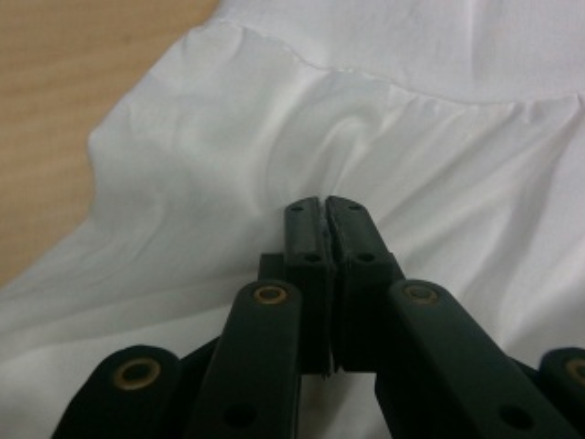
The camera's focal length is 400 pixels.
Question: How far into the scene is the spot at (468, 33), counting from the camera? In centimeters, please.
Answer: It's roughly 14 centimeters from the lens.

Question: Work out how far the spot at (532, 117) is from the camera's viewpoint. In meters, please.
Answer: I'd estimate 0.13 meters.

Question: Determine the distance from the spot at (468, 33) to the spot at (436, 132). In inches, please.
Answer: Roughly 2 inches.

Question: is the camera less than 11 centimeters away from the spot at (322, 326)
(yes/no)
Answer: Yes.

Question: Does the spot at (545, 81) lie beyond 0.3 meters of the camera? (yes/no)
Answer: No.

